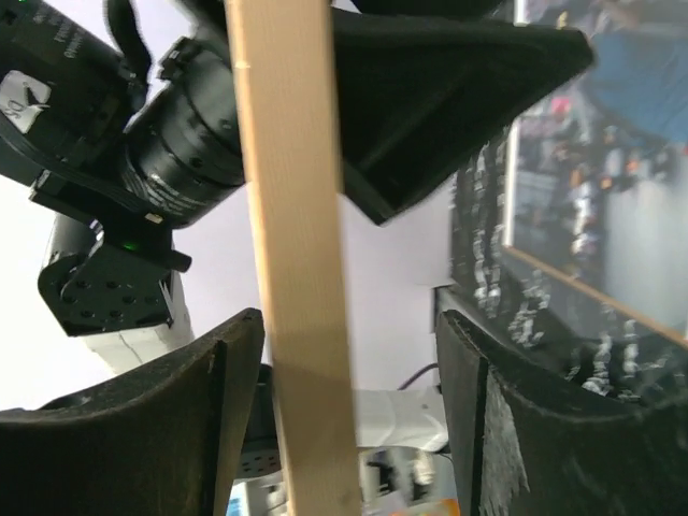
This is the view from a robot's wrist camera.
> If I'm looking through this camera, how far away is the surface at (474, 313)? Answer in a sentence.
The range from the camera to the surface at (474, 313) is 29.2 in.
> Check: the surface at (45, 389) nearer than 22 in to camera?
No.
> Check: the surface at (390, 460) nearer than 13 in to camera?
No.
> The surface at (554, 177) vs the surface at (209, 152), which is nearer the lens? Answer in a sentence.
Of the two, the surface at (554, 177) and the surface at (209, 152), the one nearest the camera is the surface at (209, 152).
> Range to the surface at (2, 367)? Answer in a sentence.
The surface at (2, 367) appears at a camera distance of 29.9 in.
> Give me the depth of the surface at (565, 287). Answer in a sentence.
The distance between the lens and the surface at (565, 287) is 19.9 in.
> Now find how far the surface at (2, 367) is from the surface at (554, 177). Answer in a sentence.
The actual distance between the surface at (554, 177) and the surface at (2, 367) is close to 33.6 in.
